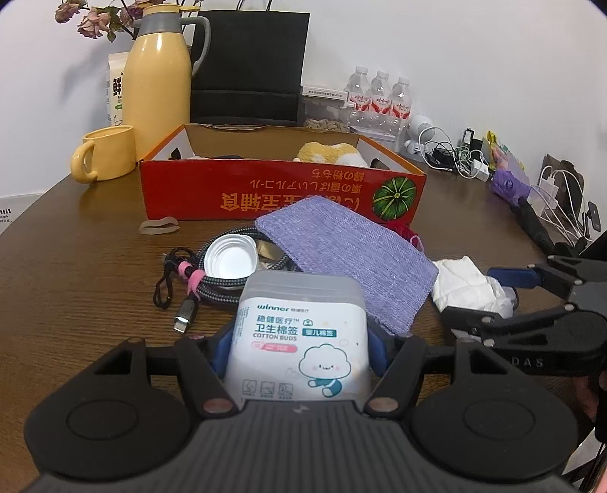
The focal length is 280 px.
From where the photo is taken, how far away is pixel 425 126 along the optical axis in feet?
2.216

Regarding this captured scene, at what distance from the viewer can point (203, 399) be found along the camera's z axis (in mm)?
61

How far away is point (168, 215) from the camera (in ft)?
0.935

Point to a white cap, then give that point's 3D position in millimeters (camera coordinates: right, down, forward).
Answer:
[230,260], at (-52, 5, 201)

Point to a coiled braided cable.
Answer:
[226,282]

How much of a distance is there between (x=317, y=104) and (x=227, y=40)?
259mm

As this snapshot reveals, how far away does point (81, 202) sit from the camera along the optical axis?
31.2 centimetres

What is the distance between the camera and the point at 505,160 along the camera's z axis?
738 millimetres

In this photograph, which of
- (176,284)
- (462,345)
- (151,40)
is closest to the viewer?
(462,345)

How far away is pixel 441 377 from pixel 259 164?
0.807 ft

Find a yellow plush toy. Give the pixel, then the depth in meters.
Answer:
(330,153), 0.426 meters

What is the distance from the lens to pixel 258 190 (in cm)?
28.8

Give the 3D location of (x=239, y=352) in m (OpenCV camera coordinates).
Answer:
(-0.025, 0.040, 0.106)

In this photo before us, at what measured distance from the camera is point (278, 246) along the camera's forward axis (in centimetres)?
21.0

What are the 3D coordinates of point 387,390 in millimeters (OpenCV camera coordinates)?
(23, 36, 66)

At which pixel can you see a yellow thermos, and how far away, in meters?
[157,76], 0.376 meters

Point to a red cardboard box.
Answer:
(280, 189)

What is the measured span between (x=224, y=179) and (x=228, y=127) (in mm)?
231

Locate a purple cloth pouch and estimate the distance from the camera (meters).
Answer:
[345, 254], 0.219 meters

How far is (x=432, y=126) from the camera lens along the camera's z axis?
679 millimetres

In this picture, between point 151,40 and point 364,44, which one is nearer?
point 151,40

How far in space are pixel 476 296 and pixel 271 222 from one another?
0.180 meters

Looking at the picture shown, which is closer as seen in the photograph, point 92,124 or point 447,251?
point 447,251
